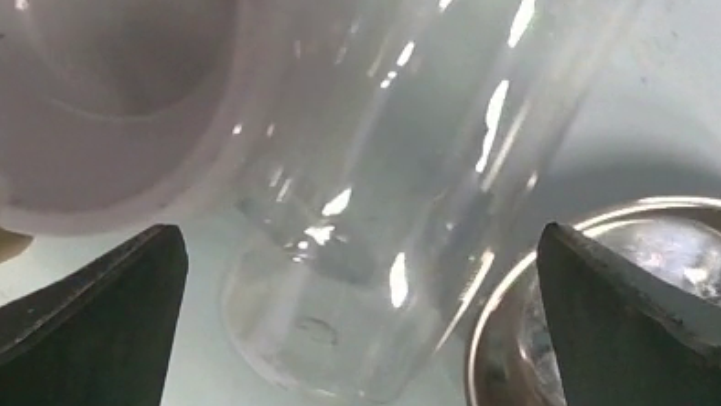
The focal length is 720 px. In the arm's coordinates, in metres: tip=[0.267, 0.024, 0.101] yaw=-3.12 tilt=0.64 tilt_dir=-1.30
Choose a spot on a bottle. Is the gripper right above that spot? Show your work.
Bottle: at (418, 125)
Spot straight below the gripper: (414, 142)
Offset right in the picture ≈ 0.001 m
Offset up in the picture ≈ 0.005 m
Picture right, in the arm's axes = (cos(yaw), sin(yaw)) = (cos(-3.12), sin(-3.12)) = (-1.000, -0.022)
Picture up, in the arm's axes = (-sin(yaw), cos(yaw)) = (0.022, -1.000)
Move = offset right × picture right + offset up × picture up = 0.001 × (-1.000, -0.022) + 0.005 × (0.022, -1.000) = (-0.001, -0.005) m
Target = tip + move = (0.267, 0.024) + (-0.001, -0.005) = (0.266, 0.019) m
Length of the move = √((-0.001)² + (-0.005)²) = 0.005 m
Lined up (within 0.02 m)? 0.005 < 0.02, so yes
